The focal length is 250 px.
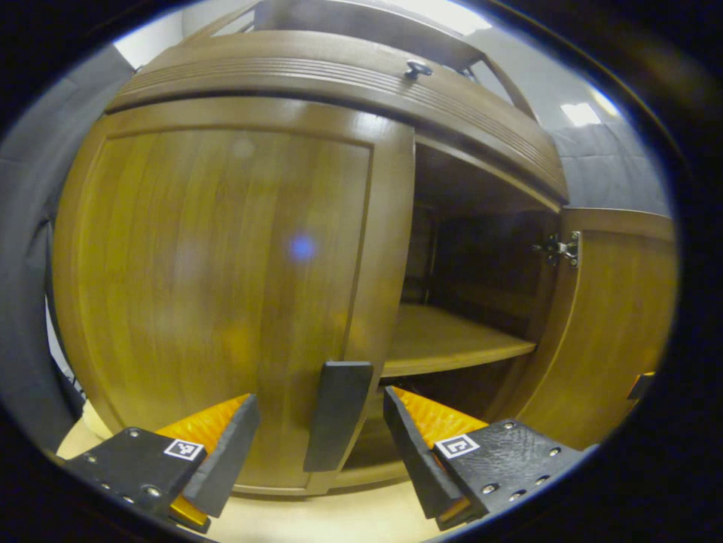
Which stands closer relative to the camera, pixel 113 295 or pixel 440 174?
pixel 113 295

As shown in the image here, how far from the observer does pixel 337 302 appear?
0.502 feet

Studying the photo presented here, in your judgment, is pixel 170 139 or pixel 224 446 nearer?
pixel 224 446

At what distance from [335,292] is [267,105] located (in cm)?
15.4

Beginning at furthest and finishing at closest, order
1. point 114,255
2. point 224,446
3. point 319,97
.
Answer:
1. point 319,97
2. point 114,255
3. point 224,446

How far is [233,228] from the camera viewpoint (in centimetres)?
12.3

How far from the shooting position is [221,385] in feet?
0.42

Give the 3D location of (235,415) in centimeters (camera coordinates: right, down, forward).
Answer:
(-6.6, 9.3, 9.9)

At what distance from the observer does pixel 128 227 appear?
0.307ft

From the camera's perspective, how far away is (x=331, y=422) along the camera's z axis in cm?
15.3

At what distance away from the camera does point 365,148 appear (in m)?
0.15

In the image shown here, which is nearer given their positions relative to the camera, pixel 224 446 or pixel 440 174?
pixel 224 446

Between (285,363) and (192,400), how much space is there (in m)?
0.08

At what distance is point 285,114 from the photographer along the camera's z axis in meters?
0.12

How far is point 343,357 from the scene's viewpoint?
0.16 m

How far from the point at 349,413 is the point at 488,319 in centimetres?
36.8

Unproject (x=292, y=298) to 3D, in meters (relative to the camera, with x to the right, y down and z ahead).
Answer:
(-0.042, 0.019, 0.142)

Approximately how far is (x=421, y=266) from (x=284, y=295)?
0.58m

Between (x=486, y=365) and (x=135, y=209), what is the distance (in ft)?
1.81

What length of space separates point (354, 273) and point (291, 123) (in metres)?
0.12

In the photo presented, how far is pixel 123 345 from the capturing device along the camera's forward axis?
97mm

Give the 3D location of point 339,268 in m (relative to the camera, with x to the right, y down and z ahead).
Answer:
(-0.014, -0.002, 0.151)

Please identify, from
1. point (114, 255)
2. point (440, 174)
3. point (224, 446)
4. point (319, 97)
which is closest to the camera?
point (224, 446)
